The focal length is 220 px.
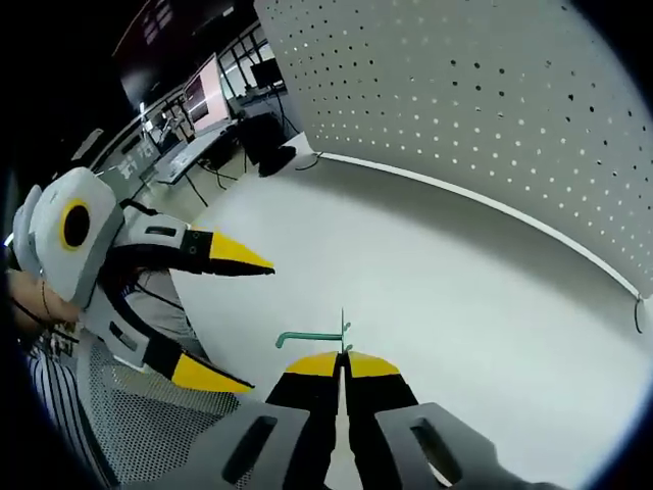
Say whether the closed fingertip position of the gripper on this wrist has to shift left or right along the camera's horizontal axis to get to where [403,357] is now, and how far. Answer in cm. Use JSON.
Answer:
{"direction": "right", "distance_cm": 4.4}

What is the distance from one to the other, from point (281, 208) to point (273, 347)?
22.2cm

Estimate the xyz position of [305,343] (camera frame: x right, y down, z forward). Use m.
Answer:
(-0.033, 0.091, 0.197)

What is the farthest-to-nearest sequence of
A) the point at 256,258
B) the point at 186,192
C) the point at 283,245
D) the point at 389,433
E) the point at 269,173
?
the point at 186,192
the point at 269,173
the point at 283,245
the point at 256,258
the point at 389,433

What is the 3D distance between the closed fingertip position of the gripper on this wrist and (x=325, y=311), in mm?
89

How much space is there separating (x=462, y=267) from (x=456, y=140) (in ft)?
0.495

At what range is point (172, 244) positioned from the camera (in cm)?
11.2

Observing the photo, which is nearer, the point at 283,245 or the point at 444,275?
the point at 444,275

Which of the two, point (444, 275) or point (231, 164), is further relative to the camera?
point (231, 164)

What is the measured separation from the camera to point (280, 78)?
1.968 meters

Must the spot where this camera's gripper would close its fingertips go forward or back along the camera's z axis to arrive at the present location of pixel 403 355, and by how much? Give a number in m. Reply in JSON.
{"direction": "forward", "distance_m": 0.039}

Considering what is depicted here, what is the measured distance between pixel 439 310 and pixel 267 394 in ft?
0.610

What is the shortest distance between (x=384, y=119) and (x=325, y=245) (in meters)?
0.192

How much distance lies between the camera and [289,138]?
2190 millimetres

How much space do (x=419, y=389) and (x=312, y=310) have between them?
13.1 centimetres

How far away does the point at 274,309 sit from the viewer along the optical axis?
22.9 cm

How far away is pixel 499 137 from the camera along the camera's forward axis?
0.529 feet

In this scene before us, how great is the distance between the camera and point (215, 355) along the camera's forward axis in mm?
208

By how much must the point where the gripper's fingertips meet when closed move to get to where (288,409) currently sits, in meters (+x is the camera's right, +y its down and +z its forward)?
(-0.028, -0.005, -0.075)

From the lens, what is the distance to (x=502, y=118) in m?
0.143

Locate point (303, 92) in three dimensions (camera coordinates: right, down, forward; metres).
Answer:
(-0.062, -0.273, 0.295)

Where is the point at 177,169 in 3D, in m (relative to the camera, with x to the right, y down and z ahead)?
(-0.453, -0.225, 0.443)

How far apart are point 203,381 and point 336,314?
0.143 metres

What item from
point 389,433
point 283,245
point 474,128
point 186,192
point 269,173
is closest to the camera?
point 389,433

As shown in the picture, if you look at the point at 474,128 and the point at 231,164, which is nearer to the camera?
the point at 474,128

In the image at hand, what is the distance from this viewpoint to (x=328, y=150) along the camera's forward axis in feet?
1.266

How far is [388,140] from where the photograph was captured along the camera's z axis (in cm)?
27.9
